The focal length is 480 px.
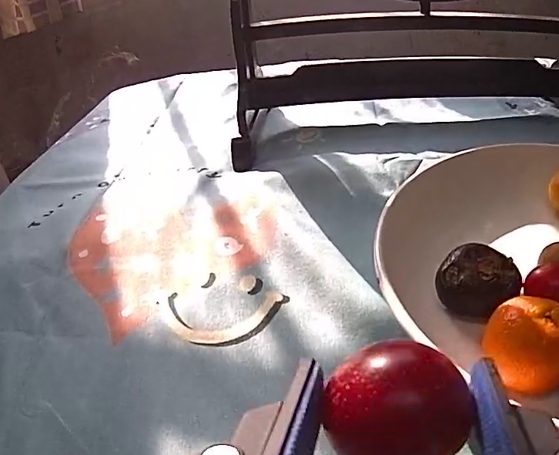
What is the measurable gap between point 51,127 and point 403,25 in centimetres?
82.3

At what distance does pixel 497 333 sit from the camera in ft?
0.599

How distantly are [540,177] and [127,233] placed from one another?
0.308 meters

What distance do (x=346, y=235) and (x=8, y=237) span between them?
281 mm

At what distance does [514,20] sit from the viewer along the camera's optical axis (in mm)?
382

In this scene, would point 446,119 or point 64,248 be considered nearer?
point 64,248

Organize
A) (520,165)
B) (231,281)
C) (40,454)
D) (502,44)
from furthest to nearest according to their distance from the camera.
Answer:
1. (502,44)
2. (520,165)
3. (231,281)
4. (40,454)

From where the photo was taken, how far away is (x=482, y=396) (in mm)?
100

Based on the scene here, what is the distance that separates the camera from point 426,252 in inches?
10.62

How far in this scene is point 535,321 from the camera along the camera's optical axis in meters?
0.173

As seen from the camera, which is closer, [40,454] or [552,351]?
[552,351]

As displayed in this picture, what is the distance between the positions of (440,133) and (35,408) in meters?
0.388

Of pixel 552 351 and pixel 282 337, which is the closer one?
pixel 552 351

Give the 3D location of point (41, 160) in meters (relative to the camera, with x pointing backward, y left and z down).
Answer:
(-0.485, 0.274, -0.075)

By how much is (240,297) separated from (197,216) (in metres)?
0.095

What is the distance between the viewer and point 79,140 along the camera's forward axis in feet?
1.676

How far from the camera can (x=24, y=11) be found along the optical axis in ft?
2.877

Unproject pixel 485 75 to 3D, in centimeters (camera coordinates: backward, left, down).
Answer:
(-41.9, -19.7, -15.4)

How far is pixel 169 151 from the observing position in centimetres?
45.4

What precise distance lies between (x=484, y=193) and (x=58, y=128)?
0.919 meters

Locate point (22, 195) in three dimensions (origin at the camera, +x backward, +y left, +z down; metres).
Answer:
(-0.415, 0.255, -0.033)

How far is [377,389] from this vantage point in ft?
0.345

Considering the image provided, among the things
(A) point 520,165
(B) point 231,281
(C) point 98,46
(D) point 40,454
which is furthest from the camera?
(C) point 98,46
